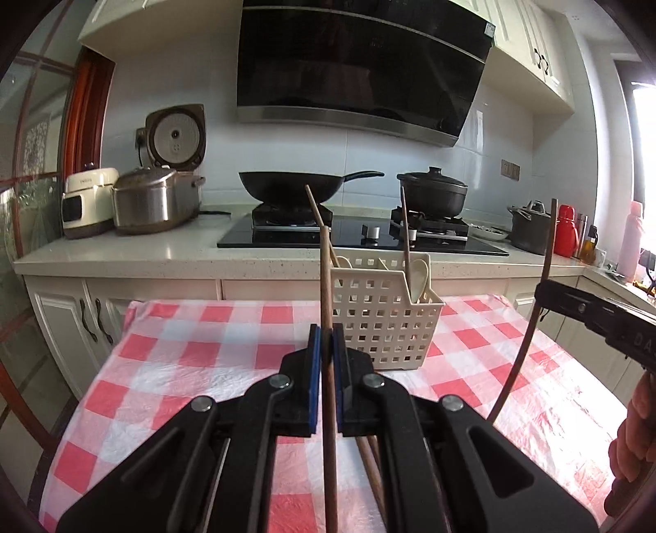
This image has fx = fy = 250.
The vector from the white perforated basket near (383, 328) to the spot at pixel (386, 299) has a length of 4 cm.
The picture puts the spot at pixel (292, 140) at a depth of 92 cm.
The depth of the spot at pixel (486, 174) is 110 cm.
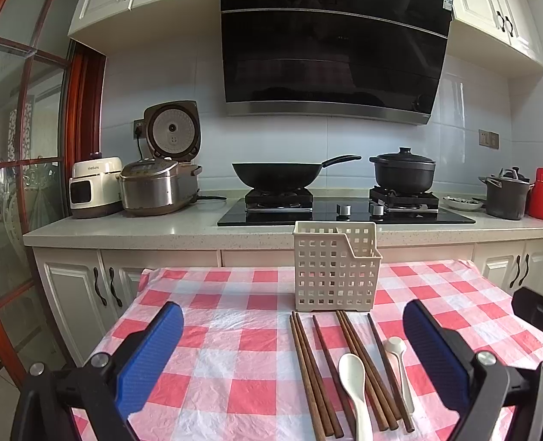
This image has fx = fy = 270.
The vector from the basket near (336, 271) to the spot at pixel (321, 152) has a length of 85 cm.
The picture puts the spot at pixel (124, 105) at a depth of 113 cm.
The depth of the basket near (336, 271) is 43 cm.
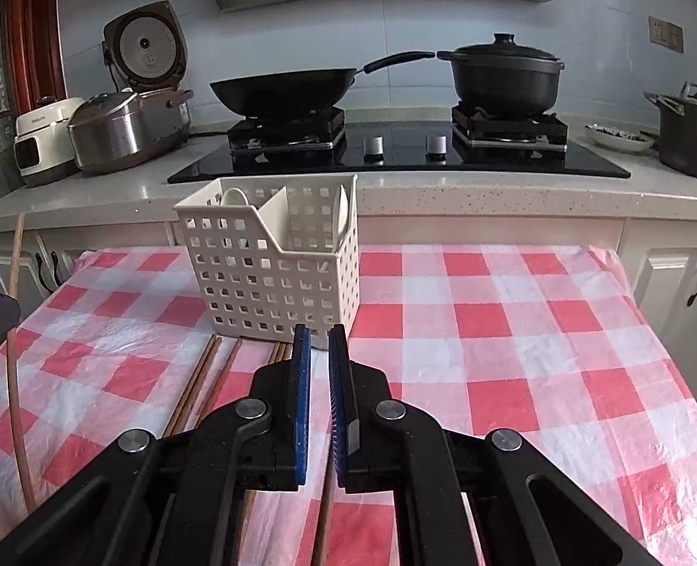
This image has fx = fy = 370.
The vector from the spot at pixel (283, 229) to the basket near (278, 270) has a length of 6 cm.
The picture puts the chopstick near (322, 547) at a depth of 19 cm.
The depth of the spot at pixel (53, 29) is 80 cm.
